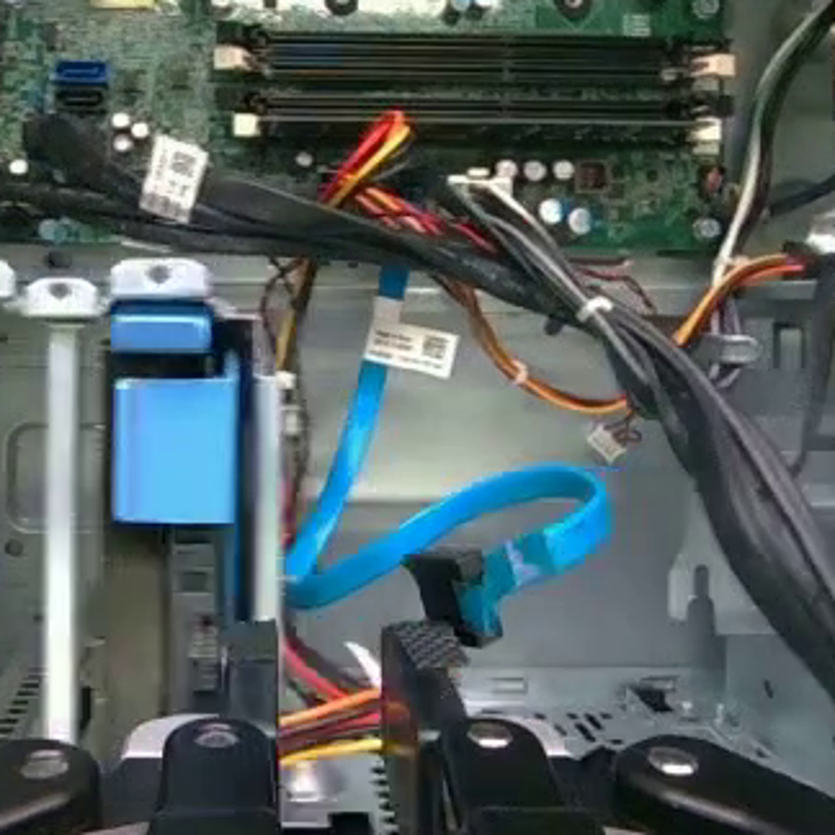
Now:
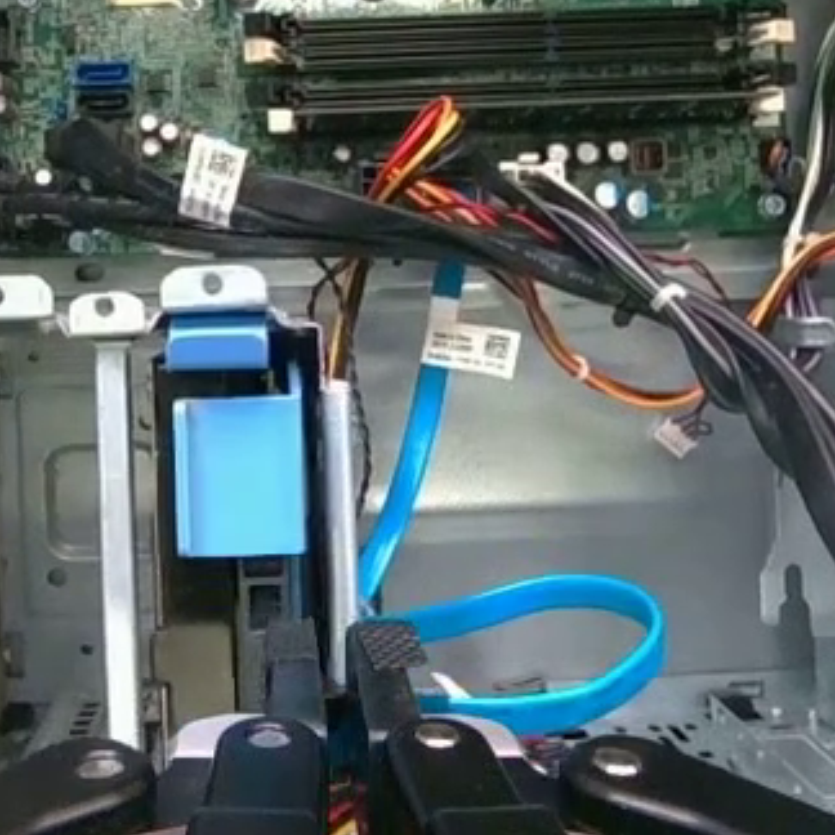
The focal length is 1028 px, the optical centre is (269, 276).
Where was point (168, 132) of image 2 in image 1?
[139, 131]
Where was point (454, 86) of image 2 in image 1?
[413, 100]
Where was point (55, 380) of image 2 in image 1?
[19, 360]
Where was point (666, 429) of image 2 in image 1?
[598, 434]
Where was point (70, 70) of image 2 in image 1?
[50, 66]
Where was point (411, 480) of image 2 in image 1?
[348, 470]
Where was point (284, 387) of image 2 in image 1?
[220, 372]
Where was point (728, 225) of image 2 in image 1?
[665, 245]
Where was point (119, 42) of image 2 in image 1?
[98, 42]
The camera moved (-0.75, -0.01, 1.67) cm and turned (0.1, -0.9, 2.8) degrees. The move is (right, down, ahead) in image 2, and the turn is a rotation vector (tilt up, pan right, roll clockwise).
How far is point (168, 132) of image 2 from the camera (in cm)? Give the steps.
In image 1: (139, 131)
Lens distortion: small
Corrected for the turn = (139, 131) rotated by (-0.1, 0.9, -2.8) degrees = (149, 139)
Parallax in x = 149 − 168 = -19 px
Pixels from centre = 149 − 269 = -120 px
Depth = (focal length × move right − pixels from centre × move ahead) / parallax = (1028 × (-0.75) − (-120) × 1.67) / (-19) = (-771 − (-200.4)) / (-19) = -570.6 / (-19) = 30.0 cm
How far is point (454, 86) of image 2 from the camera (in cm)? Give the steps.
In image 1: (413, 100)
Lens distortion: small
Corrected for the turn = (413, 100) rotated by (-0.1, 0.9, -2.8) degrees = (421, 94)
Parallax in x = 421 − 454 = -33 px
Pixels from centre = 421 − 269 = 152 px
Depth = (focal length × move right − pixels from centre × move ahead) / parallax = (1028 × (-0.75) − 152 × 1.67) / (-33) = (-771 − 253.84) / (-33) = -1024.84 / (-33) = 31.1 cm
